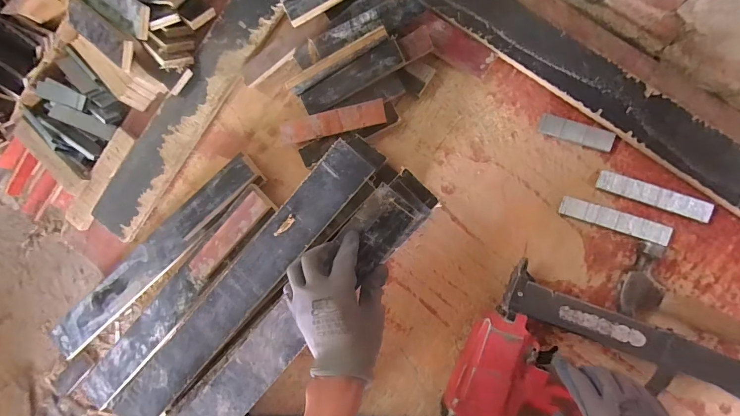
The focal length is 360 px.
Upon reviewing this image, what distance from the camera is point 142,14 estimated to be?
0.553m

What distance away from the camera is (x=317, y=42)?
53.3 cm

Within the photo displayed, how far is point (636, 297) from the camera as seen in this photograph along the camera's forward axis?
1.600 feet

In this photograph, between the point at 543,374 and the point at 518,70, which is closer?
the point at 543,374

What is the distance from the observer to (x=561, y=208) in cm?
52.1

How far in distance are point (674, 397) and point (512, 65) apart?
518 millimetres

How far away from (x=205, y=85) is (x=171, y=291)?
1.160ft

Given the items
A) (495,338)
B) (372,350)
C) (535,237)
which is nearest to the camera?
(372,350)

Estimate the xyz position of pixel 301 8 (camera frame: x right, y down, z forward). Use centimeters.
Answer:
(-10.1, -29.8, 53.6)

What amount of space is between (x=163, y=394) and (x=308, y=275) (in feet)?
1.107

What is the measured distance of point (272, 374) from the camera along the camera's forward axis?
471 mm

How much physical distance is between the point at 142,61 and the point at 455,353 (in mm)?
687

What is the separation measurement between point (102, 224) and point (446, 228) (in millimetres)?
613

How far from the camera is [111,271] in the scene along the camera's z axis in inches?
25.47

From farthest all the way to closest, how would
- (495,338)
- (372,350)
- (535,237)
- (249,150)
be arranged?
1. (249,150)
2. (535,237)
3. (495,338)
4. (372,350)

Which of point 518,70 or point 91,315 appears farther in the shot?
point 91,315

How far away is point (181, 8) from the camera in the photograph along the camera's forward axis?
1.949 feet

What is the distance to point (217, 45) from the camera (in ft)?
1.958

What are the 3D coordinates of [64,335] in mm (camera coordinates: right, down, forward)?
(-568, 236, 669)

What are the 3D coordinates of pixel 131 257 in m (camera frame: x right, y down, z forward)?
(-0.418, 0.087, 0.630)

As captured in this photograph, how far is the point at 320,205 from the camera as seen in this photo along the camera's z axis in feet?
1.575

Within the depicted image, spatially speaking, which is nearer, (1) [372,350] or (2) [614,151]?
(1) [372,350]

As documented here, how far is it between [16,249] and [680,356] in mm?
2172
